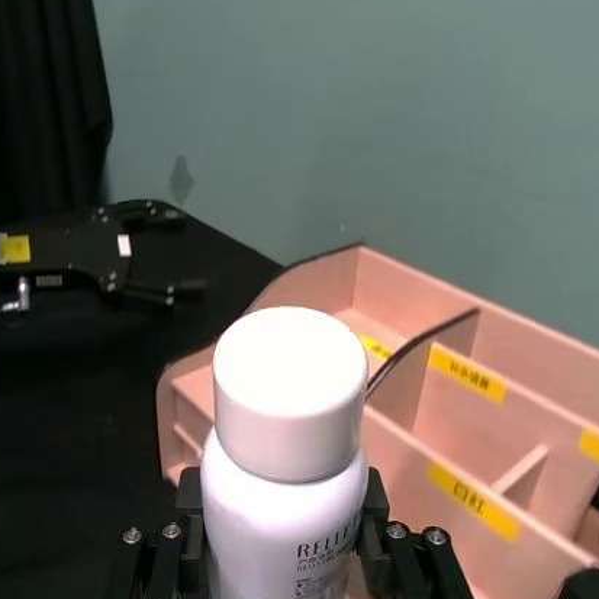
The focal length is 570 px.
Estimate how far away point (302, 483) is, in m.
0.124
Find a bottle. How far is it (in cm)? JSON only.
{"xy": [283, 460], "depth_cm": 11.8}
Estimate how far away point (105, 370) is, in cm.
52.0
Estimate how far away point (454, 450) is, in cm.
35.3
